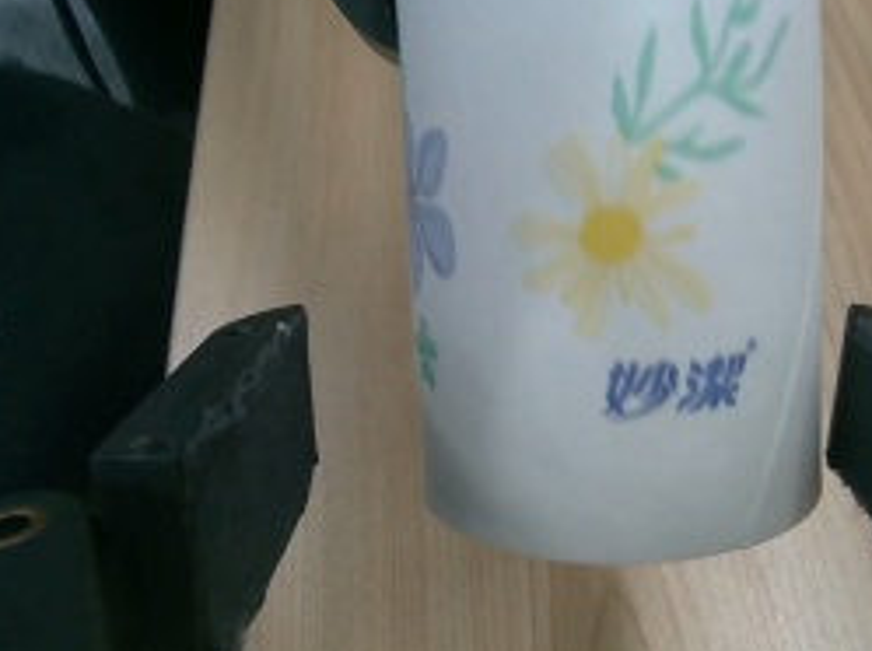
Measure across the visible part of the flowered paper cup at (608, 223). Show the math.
Physical size ~ 4.5 cm
Opposite edges: (413, 227), (816, 220)
Apparent size = sqrt((816 - 413)**2 + (227 - 220)**2) = 403 px
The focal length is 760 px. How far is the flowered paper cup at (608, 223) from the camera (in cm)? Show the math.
Distance = focal length * physical size / apparent size = 760 * 4.5 / 403 = 8.5 cm
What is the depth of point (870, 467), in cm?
9.0
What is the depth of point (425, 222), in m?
0.088
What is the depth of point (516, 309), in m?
0.098
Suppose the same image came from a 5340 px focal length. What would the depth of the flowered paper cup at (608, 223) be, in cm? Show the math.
Distance = focal length * physical size / apparent size = 5340 * 4.5 / 403 = 59.6 cm
